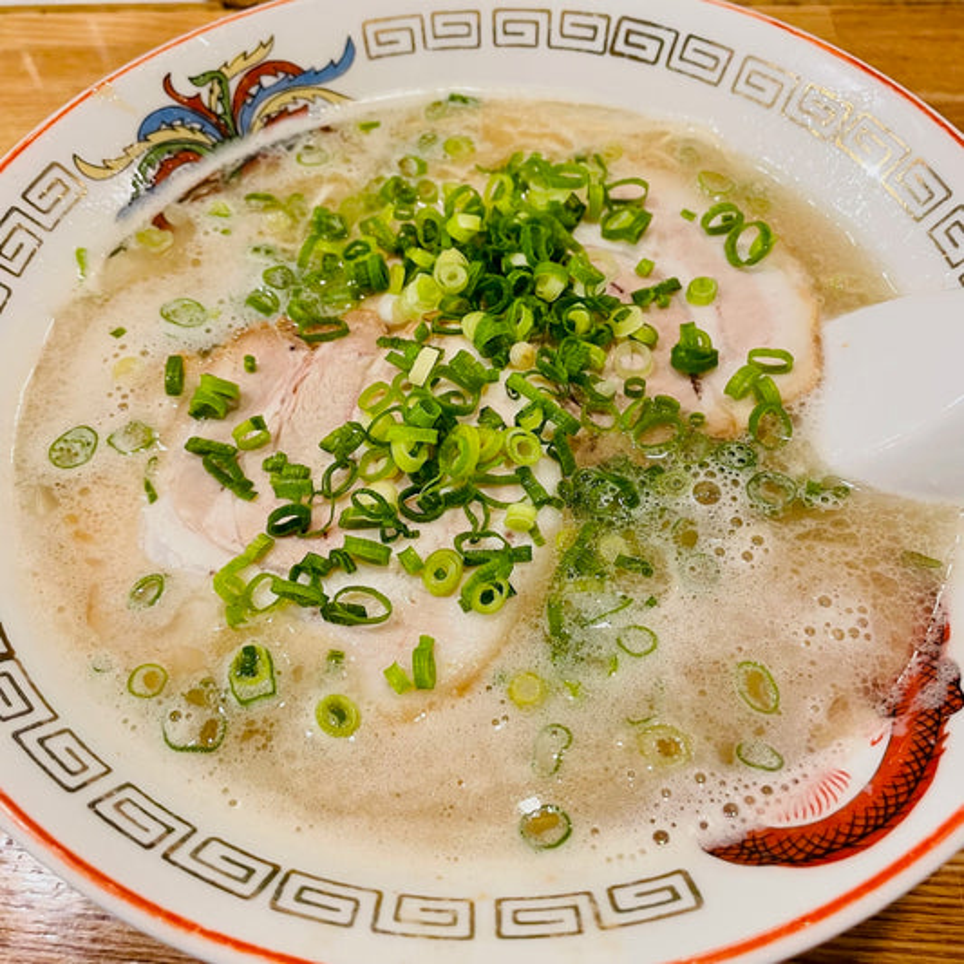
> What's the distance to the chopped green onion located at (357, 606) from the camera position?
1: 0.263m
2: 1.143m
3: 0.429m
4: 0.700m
1
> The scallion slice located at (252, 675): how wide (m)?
0.009m.
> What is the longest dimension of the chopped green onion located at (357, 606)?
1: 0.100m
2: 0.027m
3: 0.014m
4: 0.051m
3
